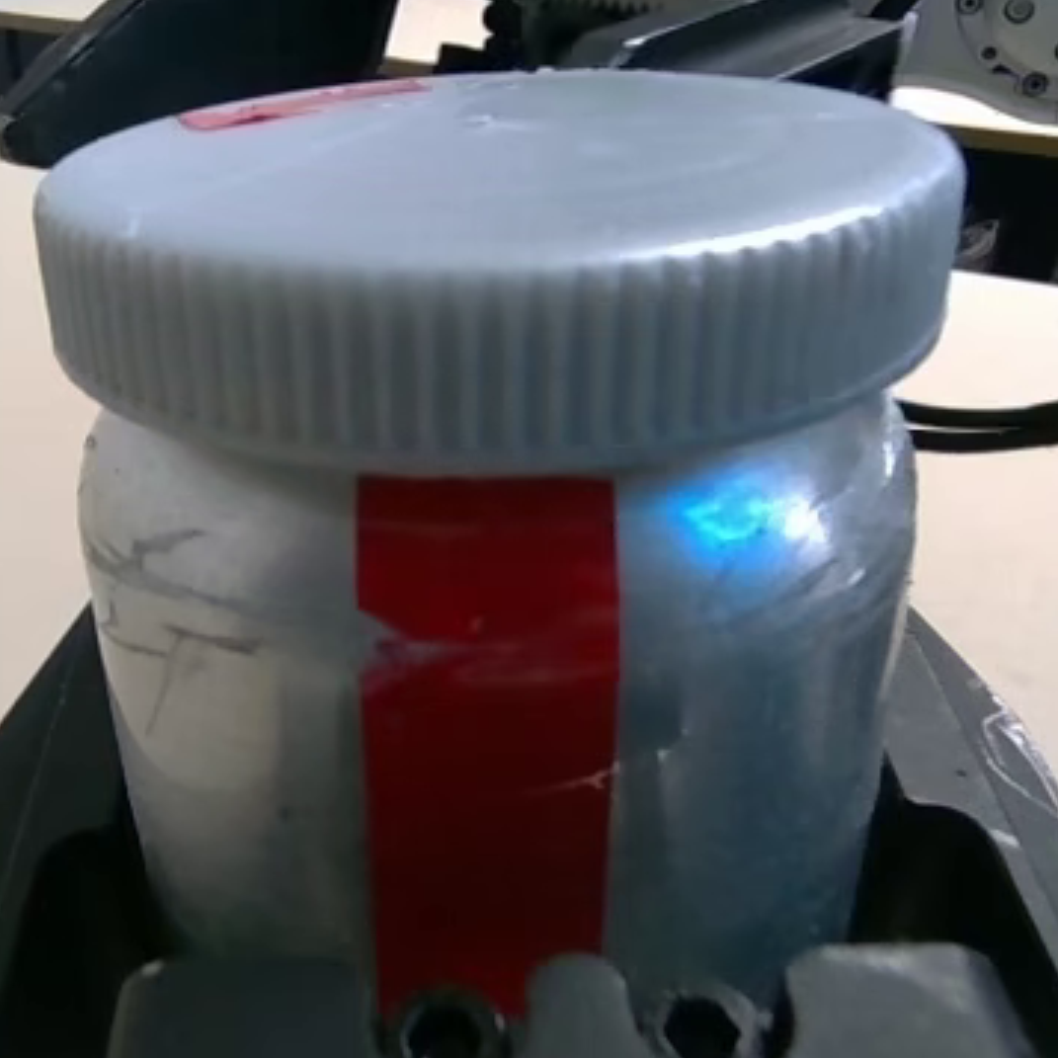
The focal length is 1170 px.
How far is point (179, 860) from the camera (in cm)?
7.7
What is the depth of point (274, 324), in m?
0.06
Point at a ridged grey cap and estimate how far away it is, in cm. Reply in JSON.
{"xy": [493, 253], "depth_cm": 5.7}
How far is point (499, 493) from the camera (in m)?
0.06
